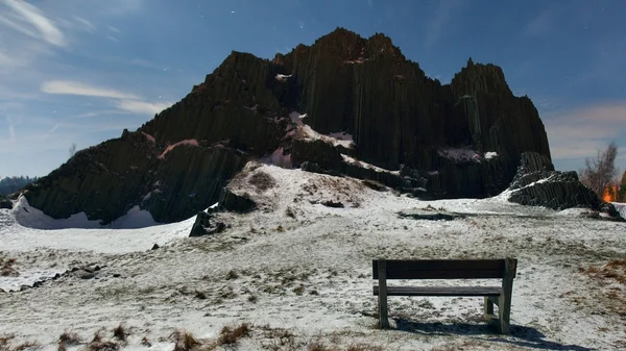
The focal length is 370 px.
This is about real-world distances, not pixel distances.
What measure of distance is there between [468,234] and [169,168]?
34.3 meters

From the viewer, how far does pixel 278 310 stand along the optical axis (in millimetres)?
8352

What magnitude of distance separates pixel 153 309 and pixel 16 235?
2949 cm

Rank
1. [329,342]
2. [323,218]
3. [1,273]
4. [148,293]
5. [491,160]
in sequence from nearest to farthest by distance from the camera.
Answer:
[329,342]
[148,293]
[1,273]
[323,218]
[491,160]

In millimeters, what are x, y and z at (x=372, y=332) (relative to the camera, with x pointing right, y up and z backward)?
(1075, -2822, -6609)

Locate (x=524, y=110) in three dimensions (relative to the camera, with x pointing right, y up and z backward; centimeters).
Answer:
(3434, 1051, -5997)

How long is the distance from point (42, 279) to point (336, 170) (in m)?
30.0

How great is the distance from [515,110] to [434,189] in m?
23.4

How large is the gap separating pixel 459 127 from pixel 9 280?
56680 mm

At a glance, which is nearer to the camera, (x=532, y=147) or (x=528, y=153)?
(x=528, y=153)

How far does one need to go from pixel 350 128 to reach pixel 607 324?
154ft

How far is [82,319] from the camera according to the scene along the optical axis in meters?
8.45

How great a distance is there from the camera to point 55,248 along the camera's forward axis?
2542 centimetres

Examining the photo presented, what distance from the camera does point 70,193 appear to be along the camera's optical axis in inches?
1587

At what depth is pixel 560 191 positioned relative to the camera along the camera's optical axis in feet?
91.0

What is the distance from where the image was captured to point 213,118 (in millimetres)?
46062

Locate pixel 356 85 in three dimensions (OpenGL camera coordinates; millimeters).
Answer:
(6355, 13170, -54156)

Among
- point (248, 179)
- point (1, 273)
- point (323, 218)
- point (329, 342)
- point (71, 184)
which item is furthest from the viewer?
point (71, 184)

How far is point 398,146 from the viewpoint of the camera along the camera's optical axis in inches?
2013

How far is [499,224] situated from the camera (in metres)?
20.6

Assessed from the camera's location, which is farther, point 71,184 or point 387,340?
point 71,184

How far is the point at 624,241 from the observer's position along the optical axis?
15.7 meters

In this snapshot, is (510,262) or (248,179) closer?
(510,262)
